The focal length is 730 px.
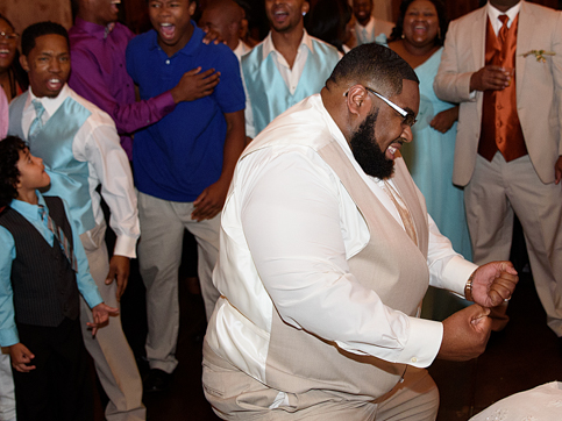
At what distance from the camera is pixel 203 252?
3.51 m

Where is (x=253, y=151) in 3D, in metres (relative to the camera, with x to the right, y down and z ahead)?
(-0.07, -0.15, 1.85)

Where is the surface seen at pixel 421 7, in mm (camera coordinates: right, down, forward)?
(765, -1104, 3860)

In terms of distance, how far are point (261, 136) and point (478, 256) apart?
206 centimetres

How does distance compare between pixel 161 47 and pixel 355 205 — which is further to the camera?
pixel 161 47

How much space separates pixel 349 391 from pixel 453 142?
7.60 ft

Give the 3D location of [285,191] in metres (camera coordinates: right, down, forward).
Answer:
(0.01, -0.05, 1.70)

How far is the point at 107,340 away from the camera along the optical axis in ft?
10.2

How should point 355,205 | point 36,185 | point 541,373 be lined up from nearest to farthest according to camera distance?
point 355,205
point 36,185
point 541,373

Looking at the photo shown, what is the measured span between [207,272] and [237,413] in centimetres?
165

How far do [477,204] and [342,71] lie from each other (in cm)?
194

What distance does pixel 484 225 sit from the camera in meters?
3.57

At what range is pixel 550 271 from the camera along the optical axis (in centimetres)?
350

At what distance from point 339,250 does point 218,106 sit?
1.93 metres

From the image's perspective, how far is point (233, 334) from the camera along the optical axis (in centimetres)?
197

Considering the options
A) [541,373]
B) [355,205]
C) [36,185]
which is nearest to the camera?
[355,205]

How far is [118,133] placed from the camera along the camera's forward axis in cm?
336

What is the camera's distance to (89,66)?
3.55m

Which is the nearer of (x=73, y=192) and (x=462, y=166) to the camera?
(x=73, y=192)

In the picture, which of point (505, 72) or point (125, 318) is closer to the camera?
point (505, 72)

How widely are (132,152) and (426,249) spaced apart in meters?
1.92

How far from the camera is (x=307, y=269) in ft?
5.36

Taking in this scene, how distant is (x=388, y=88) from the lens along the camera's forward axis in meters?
1.77
